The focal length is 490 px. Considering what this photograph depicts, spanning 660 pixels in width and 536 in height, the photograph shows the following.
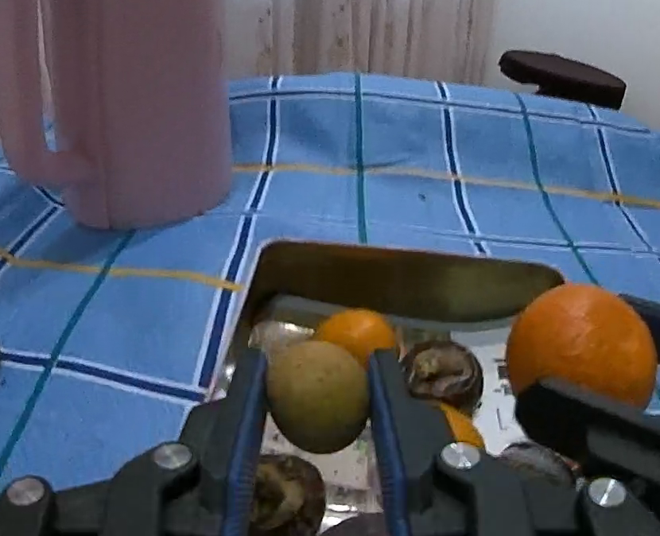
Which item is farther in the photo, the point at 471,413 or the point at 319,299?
the point at 319,299

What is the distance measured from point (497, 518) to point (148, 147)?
0.953ft

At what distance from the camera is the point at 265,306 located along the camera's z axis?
24.5 centimetres

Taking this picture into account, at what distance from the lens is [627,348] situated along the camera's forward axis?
10.8cm

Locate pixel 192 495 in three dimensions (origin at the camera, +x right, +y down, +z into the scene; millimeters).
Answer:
(-23, 39, 75)

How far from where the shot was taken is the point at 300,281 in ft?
0.800

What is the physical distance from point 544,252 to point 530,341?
22.0cm

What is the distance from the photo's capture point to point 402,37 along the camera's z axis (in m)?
1.651

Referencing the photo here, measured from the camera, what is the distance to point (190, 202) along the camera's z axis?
32.8cm

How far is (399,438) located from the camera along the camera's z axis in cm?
8.6

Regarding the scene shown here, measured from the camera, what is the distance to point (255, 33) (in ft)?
3.686

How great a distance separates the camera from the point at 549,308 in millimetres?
120

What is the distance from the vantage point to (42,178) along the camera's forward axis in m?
0.246

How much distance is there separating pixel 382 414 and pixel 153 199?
0.855ft

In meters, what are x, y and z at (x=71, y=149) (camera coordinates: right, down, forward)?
(-0.167, -0.075, 0.276)

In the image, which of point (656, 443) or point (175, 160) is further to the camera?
point (175, 160)

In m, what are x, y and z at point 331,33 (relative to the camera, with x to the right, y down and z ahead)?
(0.009, -0.681, 1.299)

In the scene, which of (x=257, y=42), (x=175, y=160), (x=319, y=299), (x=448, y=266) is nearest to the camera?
(x=448, y=266)

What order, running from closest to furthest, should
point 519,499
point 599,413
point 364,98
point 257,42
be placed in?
point 519,499 → point 599,413 → point 364,98 → point 257,42

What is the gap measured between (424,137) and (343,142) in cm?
7.0

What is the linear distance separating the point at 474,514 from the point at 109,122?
290 mm

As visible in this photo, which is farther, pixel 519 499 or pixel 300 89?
pixel 300 89

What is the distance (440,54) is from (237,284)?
6.595 feet
